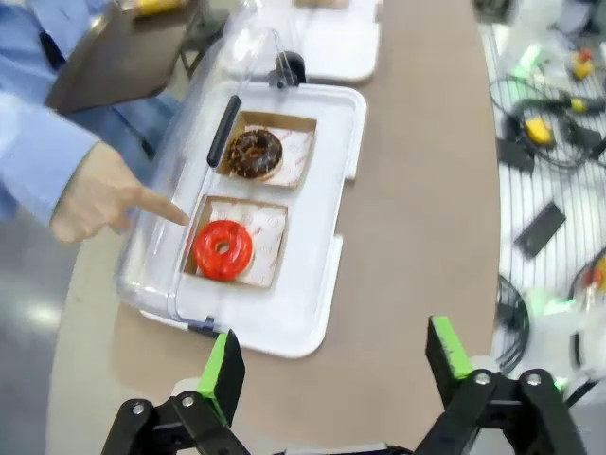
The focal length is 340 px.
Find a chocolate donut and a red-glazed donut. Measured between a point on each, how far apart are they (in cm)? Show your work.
Chocolate donut: pixel (256, 152), depth ~ 54.5 cm
Red-glazed donut: pixel (223, 244), depth ~ 50.9 cm
Gap across the image ~ 15.4 cm
Depth gap = 54.5 - 50.9 = 3.6 cm
Distance = sqrt(gap across the image**2 + depth gap**2) = sqrt(15.4**2 + 3.6**2) = 15.8 cm
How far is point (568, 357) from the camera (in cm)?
38.1
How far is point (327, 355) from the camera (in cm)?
46.0
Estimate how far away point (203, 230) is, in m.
0.507
